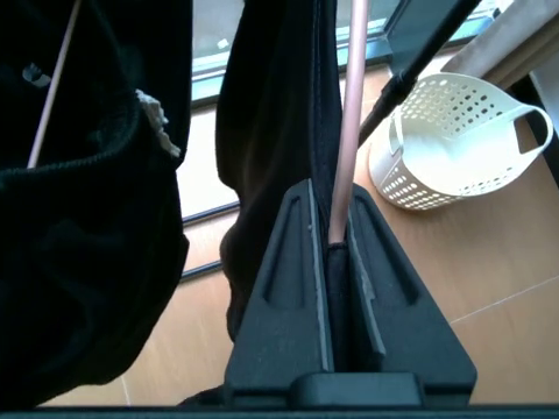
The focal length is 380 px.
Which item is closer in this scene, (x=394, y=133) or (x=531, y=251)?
(x=394, y=133)

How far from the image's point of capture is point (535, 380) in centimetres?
119.1

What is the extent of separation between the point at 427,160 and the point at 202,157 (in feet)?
2.55

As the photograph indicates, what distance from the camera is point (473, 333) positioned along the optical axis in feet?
3.97

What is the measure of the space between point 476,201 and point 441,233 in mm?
188

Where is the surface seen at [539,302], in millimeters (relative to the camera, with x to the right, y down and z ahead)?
(903, 322, 1252)

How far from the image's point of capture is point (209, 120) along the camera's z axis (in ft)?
4.23

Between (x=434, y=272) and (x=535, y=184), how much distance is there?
1.778 feet

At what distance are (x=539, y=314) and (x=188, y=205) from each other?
1245mm

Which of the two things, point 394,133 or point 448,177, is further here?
point 448,177

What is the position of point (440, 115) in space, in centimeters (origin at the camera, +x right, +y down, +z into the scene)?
(54.4, -31.7, 124.1)

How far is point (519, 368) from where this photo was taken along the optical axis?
1.20 meters

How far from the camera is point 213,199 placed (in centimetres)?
122.9

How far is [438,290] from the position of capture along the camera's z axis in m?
1.23

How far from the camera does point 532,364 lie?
3.941 feet

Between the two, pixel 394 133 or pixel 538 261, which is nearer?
pixel 394 133

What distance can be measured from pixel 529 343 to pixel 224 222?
1097 millimetres

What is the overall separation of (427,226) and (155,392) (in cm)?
100.4

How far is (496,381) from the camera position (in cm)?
118.0

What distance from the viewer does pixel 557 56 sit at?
3.999ft

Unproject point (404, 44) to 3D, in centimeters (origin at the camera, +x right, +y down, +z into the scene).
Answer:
(43.1, -56.8, 127.1)
